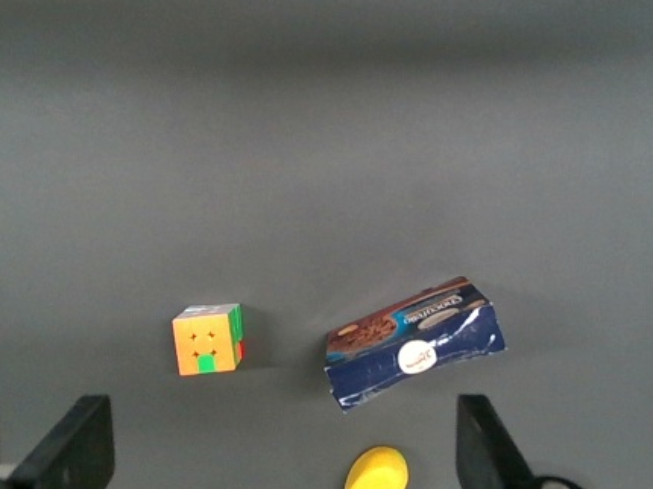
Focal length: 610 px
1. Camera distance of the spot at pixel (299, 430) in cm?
65.5 centimeters
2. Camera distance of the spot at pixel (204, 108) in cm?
60.9 centimeters
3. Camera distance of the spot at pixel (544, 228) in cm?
62.5 centimeters
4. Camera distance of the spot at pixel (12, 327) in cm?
64.8 centimeters
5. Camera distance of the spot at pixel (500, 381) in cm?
65.0 centimeters
